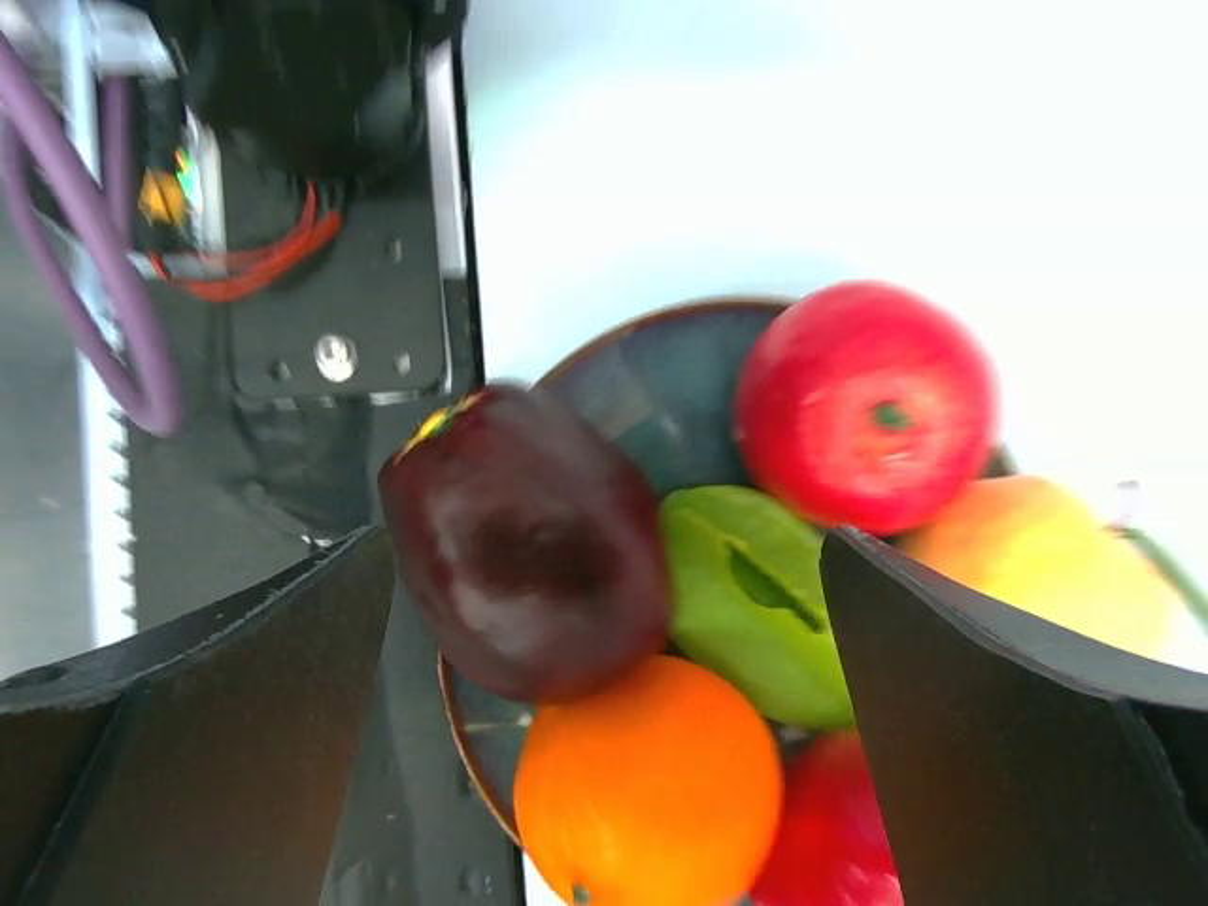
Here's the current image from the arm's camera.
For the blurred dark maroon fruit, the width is 7 centimeters.
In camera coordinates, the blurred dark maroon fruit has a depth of 18 centimeters.
